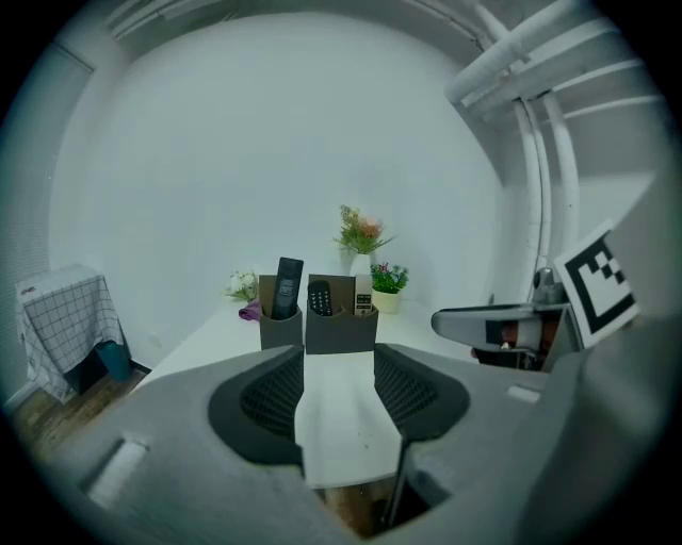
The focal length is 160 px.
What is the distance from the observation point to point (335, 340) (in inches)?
13.11

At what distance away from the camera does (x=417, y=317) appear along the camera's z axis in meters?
0.565

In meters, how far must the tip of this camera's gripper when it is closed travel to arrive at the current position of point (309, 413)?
0.185

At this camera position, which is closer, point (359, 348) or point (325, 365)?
point (325, 365)

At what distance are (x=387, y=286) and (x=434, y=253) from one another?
13.96 inches

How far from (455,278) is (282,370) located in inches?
38.84

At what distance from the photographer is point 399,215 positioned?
673 millimetres

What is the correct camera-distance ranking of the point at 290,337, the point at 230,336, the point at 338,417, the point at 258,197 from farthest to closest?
the point at 258,197
the point at 230,336
the point at 290,337
the point at 338,417

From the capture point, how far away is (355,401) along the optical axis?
8.51 inches

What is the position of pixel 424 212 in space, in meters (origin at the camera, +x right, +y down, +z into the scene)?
(0.394, -0.271, 0.691)

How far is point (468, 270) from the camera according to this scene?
0.805 meters

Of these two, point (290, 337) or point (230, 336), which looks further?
point (230, 336)

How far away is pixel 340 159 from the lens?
587mm

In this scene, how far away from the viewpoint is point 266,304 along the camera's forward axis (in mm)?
315

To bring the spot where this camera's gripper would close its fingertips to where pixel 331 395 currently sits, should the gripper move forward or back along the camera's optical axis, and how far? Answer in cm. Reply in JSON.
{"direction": "forward", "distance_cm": 11.6}

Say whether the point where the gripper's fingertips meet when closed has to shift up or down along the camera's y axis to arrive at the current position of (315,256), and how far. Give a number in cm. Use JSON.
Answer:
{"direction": "up", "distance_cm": 10.7}

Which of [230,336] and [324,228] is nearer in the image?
[230,336]

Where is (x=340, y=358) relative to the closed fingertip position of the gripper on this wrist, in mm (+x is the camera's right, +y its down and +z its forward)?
(-10, 141, 214)

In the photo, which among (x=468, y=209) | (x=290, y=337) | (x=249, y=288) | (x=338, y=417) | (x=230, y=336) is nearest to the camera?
(x=338, y=417)

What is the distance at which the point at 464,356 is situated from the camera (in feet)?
1.089

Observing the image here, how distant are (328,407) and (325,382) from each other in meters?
0.051

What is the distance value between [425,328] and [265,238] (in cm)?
67.0

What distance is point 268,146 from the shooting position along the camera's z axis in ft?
1.735

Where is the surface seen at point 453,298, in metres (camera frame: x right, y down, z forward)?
(0.648, 0.170, 0.816)

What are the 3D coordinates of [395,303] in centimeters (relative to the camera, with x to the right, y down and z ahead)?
(20.6, 13.2, 58.5)

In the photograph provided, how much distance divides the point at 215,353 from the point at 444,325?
0.402 m

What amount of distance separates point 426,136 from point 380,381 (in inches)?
39.67
